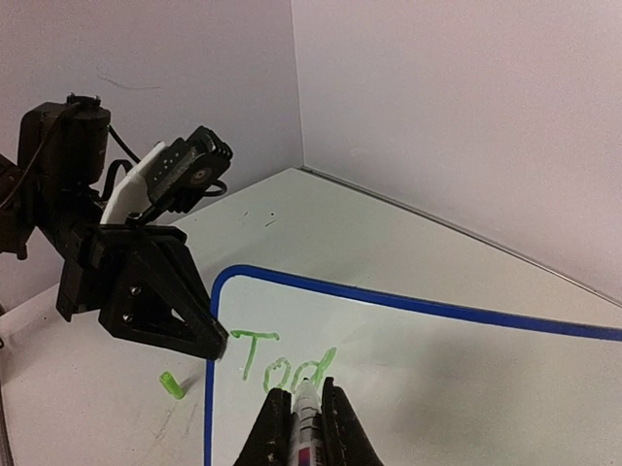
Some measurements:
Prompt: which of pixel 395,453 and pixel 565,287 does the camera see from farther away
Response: Looks like pixel 565,287.

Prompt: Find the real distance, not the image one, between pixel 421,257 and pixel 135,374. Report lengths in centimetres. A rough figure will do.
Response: About 42 centimeters.

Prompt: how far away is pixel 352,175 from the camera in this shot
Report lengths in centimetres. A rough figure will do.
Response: Pixel 352,175 sits about 74 centimeters away.

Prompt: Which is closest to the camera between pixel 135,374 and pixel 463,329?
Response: Pixel 463,329 is nearer.

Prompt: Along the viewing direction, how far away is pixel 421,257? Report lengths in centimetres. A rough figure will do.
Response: 48 centimeters or so.

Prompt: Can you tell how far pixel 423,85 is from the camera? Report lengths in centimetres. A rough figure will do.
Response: About 52 centimeters.

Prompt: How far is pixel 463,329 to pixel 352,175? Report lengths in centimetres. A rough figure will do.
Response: My estimate is 63 centimeters.

